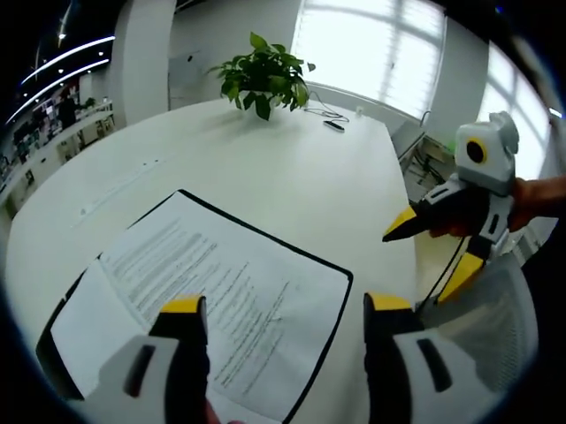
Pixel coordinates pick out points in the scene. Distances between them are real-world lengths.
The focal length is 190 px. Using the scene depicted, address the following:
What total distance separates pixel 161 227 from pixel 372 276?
1.015 feet

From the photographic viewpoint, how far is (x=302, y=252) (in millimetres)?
245

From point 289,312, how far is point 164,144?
55.7cm

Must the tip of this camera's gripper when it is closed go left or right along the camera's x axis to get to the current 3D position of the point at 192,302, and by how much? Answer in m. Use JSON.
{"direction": "left", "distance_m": 0.055}

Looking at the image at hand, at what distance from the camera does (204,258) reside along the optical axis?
0.20 meters

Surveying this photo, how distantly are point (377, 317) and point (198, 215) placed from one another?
259mm

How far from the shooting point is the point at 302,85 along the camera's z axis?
24.15 inches

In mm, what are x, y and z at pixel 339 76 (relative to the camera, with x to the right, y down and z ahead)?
(638, -1602, 1702)

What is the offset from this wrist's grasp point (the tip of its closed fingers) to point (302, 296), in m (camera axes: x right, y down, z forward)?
(0.015, 0.033, 0.071)

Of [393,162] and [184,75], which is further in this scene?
[184,75]

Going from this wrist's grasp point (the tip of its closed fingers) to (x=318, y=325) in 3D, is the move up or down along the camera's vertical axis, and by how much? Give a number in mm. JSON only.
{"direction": "down", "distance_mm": 56}

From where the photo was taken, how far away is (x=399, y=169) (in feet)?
1.81

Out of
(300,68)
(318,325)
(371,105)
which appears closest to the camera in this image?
(318,325)

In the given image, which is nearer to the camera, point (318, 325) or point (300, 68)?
point (318, 325)

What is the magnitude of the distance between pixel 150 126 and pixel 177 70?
2.81 meters

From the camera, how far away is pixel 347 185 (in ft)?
1.30

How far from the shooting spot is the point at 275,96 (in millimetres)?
618

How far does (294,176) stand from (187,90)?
10.503ft

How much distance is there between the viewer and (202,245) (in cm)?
21.9

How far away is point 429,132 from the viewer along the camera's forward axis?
1.49m

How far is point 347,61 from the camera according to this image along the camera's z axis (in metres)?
1.55

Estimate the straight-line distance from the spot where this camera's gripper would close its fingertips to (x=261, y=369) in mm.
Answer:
89

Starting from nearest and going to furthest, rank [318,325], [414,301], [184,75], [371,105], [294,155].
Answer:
1. [318,325]
2. [414,301]
3. [294,155]
4. [371,105]
5. [184,75]

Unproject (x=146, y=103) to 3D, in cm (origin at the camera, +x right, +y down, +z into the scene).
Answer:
(-193.8, -151.4, 171.9)

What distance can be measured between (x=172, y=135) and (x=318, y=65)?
207.3cm

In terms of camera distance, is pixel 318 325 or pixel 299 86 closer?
pixel 318 325

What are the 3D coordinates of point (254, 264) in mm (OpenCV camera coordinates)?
(-36, 62, 211)
